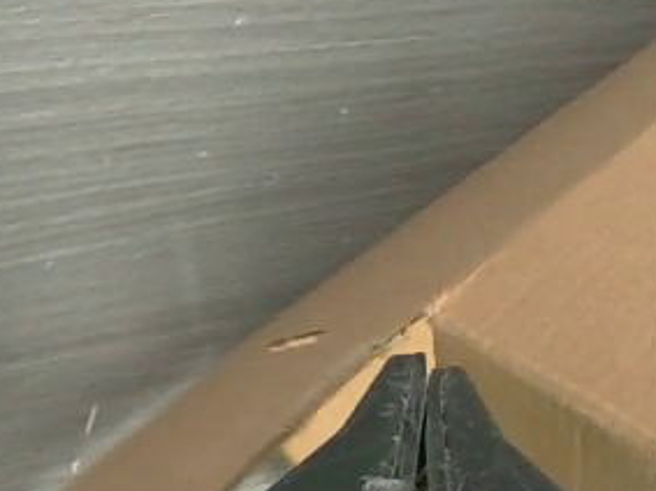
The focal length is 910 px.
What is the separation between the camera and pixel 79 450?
12.98 inches

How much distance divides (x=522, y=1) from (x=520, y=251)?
0.254m

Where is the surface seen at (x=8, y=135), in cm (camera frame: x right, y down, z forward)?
(-11.2, -3.9, 33.6)

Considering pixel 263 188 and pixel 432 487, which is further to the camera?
pixel 263 188

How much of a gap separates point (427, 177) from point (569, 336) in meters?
0.220

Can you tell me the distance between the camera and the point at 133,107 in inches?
13.84

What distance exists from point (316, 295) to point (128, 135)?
0.092 metres

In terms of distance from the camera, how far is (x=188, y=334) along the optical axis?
1.139 feet

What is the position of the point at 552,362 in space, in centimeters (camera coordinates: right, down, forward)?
(4.2, 2.2, 16.8)

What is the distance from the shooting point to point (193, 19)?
36.3cm

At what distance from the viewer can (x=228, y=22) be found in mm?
367

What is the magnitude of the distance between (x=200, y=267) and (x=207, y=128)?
5.4 cm

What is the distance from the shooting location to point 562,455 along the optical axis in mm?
165

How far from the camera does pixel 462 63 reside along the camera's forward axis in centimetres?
39.9

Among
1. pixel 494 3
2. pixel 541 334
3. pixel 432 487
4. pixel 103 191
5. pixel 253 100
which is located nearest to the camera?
pixel 432 487

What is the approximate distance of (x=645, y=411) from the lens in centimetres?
15.4

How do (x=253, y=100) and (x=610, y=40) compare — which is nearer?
(x=253, y=100)

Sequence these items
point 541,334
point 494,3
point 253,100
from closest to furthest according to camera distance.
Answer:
point 541,334 < point 253,100 < point 494,3

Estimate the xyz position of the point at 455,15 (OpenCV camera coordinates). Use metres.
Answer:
(0.057, -0.102, 0.400)

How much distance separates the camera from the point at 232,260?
0.356 meters

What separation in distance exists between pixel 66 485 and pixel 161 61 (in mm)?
159

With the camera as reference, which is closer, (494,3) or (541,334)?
(541,334)

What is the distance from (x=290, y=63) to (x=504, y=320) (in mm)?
220
